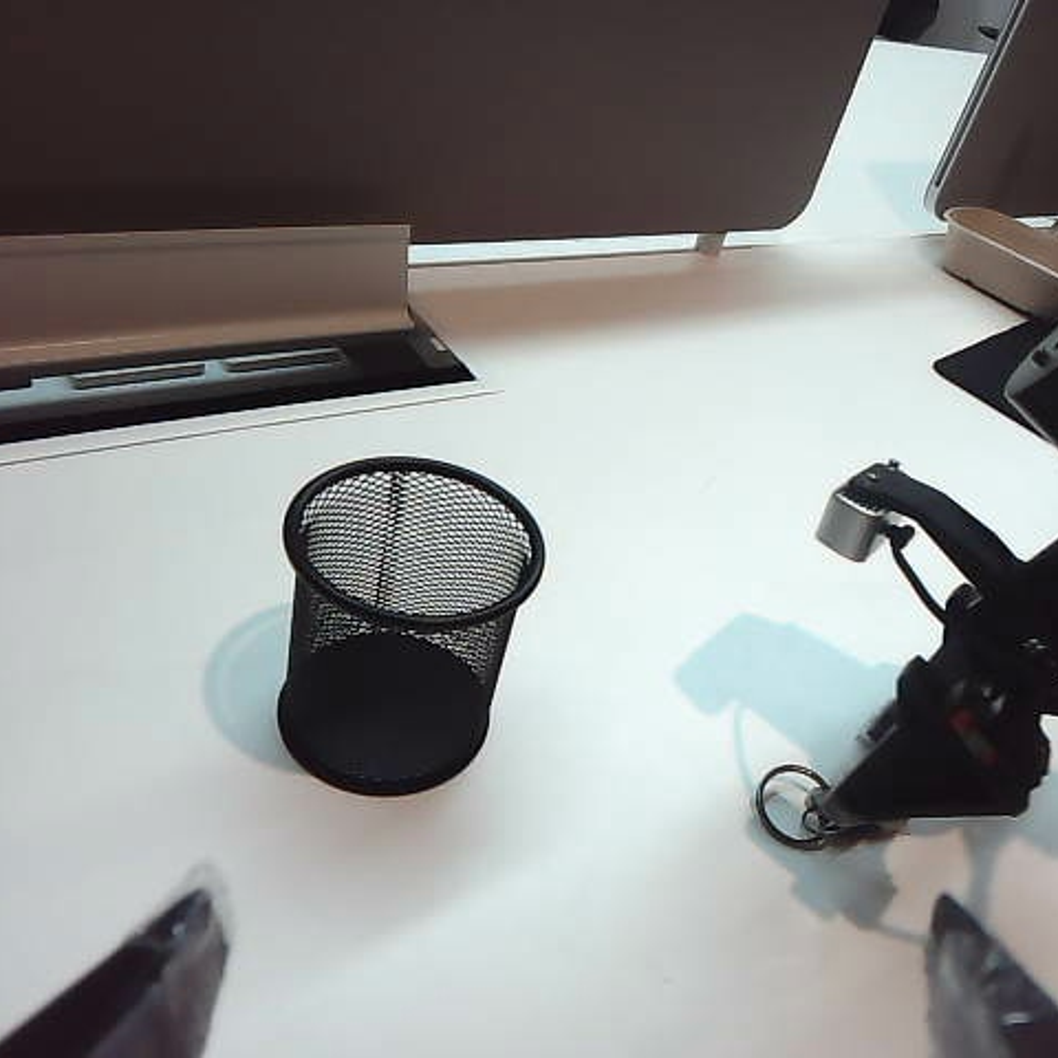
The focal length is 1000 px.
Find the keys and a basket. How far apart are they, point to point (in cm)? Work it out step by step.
Keys: pixel (794, 805), depth: about 43.4 cm
Basket: pixel (406, 622), depth: about 32.6 cm
Gap in the image plane: about 16.6 cm
Depth gap = 43.4 - 32.6 = 10.8 cm
Straight-line distance = sqrt(gap in the image plane^2 + depth gap^2) = sqrt(16.6^2 + 10.8^2) = 19.8 cm
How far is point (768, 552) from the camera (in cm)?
57.6
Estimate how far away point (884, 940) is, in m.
0.40
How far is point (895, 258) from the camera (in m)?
1.03
